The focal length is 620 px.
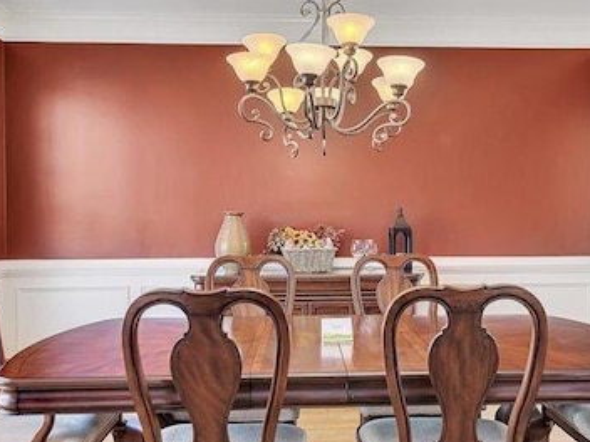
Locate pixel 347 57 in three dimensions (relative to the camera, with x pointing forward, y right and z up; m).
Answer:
(2.29, 0.20, 0.60)

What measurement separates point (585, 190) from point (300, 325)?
2.69m

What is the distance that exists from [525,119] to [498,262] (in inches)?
40.1

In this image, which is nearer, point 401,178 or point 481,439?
point 481,439

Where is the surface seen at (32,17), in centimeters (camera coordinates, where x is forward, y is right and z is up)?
(424, -174, 136)

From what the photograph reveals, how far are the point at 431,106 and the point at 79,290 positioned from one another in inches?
108

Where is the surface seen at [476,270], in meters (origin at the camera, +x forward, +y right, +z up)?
(4.26, 1.28, -0.35)

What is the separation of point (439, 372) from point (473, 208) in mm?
2828

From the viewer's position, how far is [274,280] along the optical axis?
378 centimetres

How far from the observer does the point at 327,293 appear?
384 centimetres

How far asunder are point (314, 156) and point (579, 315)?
2178mm

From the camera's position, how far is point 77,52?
169 inches

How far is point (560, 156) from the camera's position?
4.28m

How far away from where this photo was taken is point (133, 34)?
4262 mm

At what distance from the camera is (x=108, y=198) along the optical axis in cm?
431

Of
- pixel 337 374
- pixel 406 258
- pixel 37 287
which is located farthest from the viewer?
pixel 37 287

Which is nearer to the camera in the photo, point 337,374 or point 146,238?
point 337,374

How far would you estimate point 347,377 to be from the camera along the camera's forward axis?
6.06ft

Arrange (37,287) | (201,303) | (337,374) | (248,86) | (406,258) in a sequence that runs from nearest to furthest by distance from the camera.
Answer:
(201,303) → (337,374) → (248,86) → (406,258) → (37,287)

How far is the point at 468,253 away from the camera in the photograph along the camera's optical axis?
4.28 meters

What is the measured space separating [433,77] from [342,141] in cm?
77

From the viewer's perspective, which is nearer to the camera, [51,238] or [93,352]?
[93,352]

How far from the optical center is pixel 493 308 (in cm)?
435
